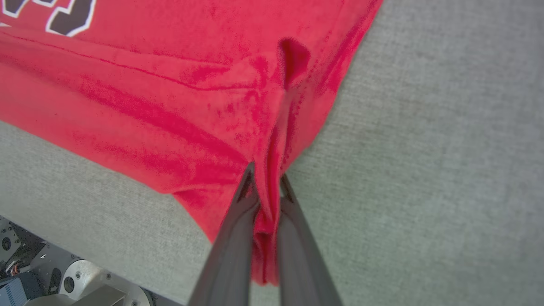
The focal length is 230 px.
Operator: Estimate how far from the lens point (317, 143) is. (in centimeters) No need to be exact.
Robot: It's 11 centimeters away.
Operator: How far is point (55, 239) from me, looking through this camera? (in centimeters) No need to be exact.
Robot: Roughly 14 centimeters from the viewpoint.
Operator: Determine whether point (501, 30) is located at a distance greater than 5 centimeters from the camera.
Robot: yes
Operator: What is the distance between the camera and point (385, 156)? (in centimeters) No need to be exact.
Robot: 10 centimeters from the camera.
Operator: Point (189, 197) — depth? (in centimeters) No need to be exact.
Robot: Somewhere near 12 centimeters.
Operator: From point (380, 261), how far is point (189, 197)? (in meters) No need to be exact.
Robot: roughly 0.10 meters
